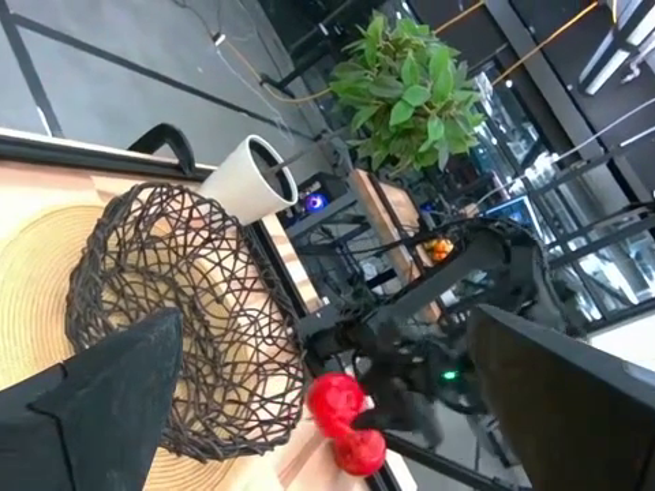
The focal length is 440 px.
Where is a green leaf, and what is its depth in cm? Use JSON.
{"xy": [400, 115], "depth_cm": 54.9}
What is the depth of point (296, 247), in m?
2.83
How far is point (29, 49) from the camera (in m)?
1.99
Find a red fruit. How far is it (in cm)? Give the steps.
Pixel: (360, 448)
Edge pixels: (335, 452), (385, 452)
Span in the image = 385 − 335 = 50 px
Real span ≈ 8.0 cm
Distance = focal length × real span / span in the image = 440 × 8.0 / 50 = 70.4 cm
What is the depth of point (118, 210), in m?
0.42
